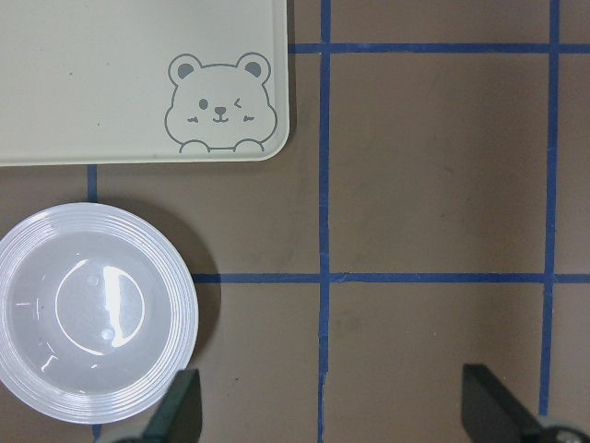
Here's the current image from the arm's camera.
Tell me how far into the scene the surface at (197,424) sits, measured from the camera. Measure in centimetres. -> Approximately 14.2 centimetres.
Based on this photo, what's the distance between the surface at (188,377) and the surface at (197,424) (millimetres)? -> Best guess: 17 millimetres.
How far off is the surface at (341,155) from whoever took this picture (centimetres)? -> Around 44.8 centimetres.
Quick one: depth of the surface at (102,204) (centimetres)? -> 45.4 centimetres from the camera.
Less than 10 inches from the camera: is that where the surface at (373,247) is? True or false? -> false
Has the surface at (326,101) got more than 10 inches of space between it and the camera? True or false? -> true
